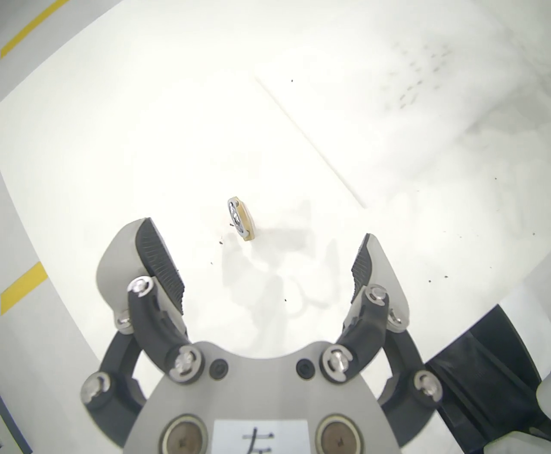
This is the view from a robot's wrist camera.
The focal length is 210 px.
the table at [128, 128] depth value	236 millimetres.
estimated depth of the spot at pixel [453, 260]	226 millimetres.
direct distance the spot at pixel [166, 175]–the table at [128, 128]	75 millimetres.
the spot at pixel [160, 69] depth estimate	236 millimetres.
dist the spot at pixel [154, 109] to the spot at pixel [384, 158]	271 millimetres.
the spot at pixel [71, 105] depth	239 millimetres.
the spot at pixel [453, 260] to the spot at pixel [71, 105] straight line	498 millimetres.
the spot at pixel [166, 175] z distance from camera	235 millimetres.
